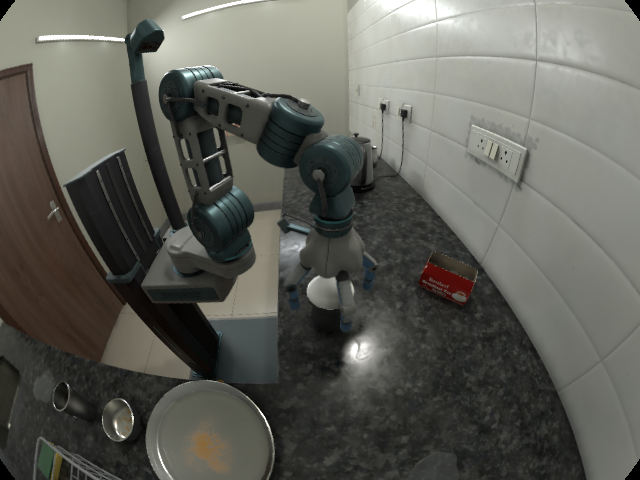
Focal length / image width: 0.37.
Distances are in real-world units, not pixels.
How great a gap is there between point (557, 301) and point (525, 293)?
10.5 cm

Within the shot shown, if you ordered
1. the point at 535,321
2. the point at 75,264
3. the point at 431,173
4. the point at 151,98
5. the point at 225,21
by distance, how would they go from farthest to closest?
the point at 151,98
the point at 225,21
the point at 75,264
the point at 431,173
the point at 535,321

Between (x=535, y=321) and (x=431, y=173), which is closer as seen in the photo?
(x=535, y=321)

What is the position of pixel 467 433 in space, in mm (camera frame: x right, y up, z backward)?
(268, -352, -259)

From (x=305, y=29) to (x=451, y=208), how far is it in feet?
6.526

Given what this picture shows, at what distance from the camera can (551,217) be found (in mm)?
327

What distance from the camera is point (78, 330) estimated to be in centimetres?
89.2

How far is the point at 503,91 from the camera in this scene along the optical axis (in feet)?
1.237

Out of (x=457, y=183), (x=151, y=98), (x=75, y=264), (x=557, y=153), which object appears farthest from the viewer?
(x=151, y=98)

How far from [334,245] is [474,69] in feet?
2.205

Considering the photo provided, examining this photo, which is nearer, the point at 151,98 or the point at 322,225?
the point at 322,225

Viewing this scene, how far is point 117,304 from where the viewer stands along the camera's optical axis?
1385mm

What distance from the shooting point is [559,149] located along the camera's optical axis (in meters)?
0.271

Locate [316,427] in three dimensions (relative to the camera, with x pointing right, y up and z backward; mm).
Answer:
(-6, -323, -313)

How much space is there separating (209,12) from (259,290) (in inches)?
99.03

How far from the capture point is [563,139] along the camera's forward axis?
25.3 centimetres

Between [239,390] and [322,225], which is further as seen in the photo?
[239,390]

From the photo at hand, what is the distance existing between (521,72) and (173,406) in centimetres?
105.1

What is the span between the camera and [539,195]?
35.5 centimetres

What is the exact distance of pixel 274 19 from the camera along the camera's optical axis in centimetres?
137.6

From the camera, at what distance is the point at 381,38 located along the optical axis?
3.150ft

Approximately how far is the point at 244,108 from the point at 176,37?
92.50 inches

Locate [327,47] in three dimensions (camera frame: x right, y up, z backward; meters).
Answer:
(0.067, 1.729, -1.601)
